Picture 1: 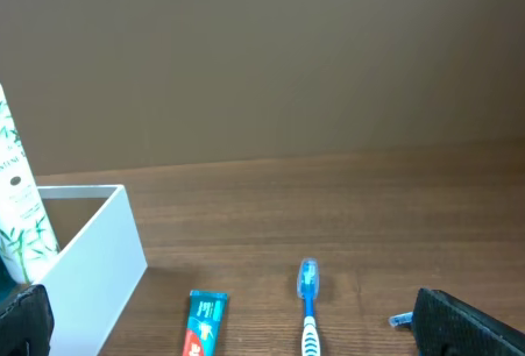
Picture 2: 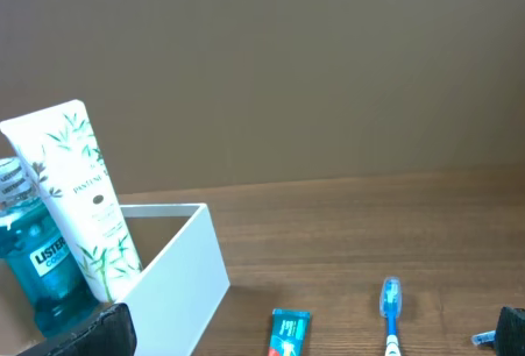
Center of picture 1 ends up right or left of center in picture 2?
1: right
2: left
1
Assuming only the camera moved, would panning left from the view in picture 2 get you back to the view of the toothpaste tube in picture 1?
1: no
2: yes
1
